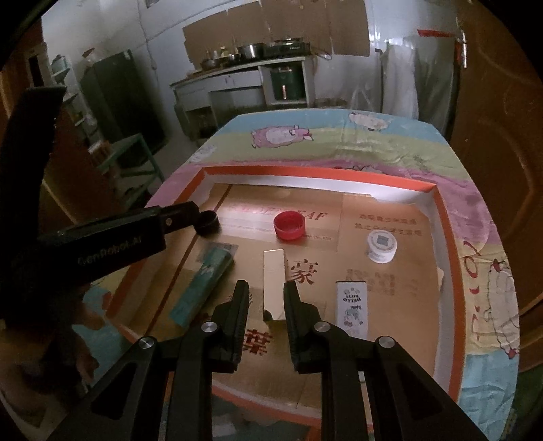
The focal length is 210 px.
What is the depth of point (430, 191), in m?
0.177
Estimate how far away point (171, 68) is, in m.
1.657
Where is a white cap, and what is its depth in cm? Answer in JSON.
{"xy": [381, 242], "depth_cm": 16.2}
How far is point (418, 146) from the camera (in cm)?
28.4
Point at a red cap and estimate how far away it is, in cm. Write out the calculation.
Pixel: (289, 224)
Edge pixels: (274, 225), (304, 225)
Size in the image = 304 - 274 = 30 px
Real size ≈ 2.9 cm
Depth = focal length * real size / size in the image = 210 * 2.9 / 30 = 20.3 cm
